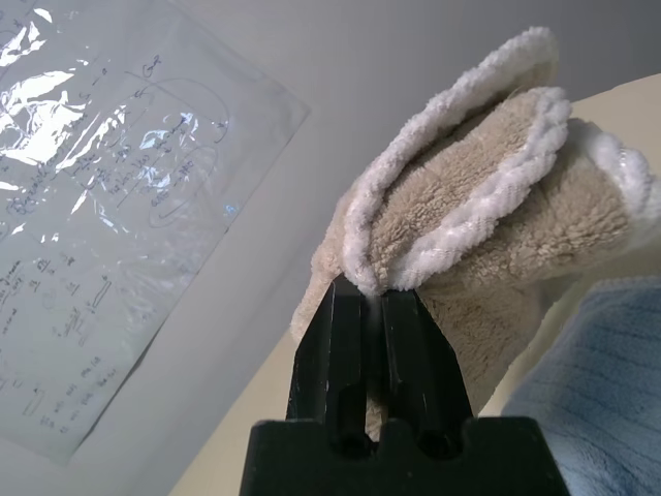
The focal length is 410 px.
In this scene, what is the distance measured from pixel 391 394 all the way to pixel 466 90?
83mm

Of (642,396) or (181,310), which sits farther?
(181,310)

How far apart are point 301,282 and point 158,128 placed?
0.594 meters

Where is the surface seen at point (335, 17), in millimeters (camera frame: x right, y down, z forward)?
(28, -641, 1122)

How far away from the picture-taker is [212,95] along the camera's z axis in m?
1.122

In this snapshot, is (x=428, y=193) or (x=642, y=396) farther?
(x=642, y=396)

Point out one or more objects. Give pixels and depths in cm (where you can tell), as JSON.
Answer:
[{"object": "towel", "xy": [485, 217], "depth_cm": 10.3}, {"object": "clear plastic sheet", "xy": [115, 186]}]

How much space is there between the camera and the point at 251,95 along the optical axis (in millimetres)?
1133

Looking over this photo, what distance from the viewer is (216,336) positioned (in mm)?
1241

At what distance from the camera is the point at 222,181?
116.4 cm

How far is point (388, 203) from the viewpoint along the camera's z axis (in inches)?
4.51

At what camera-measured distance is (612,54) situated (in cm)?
136.1

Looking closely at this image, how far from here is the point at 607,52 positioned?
1.356 m

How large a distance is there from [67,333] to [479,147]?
136.9 centimetres

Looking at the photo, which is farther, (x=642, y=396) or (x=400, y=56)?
(x=400, y=56)

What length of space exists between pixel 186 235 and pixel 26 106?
52.9cm

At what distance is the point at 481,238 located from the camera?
10.5 centimetres

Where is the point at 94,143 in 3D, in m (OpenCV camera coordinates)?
(-0.630, -0.289, 1.109)
